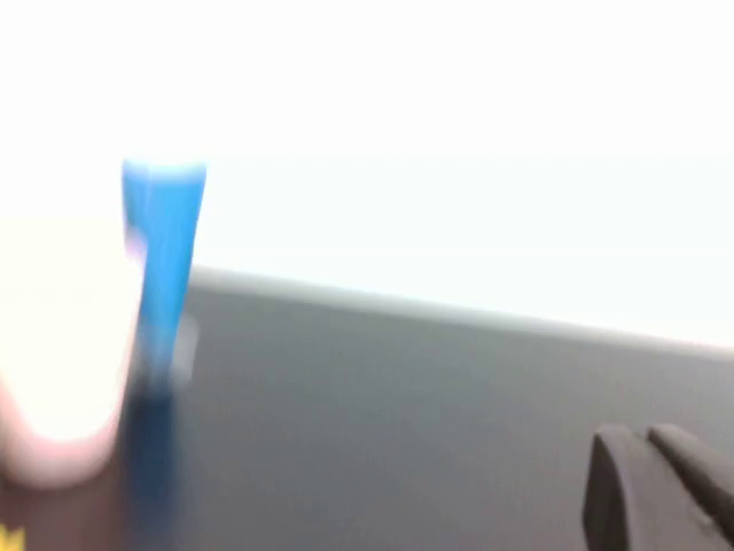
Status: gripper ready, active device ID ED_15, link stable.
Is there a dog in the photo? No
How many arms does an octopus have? Eight
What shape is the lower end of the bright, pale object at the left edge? Rounded
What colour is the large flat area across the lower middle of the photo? Dark grey
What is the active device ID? The active device ID is ED_15.
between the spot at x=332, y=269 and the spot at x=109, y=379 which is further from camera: the spot at x=332, y=269
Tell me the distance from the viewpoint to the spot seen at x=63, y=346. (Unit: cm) approximately 33.6 centimeters
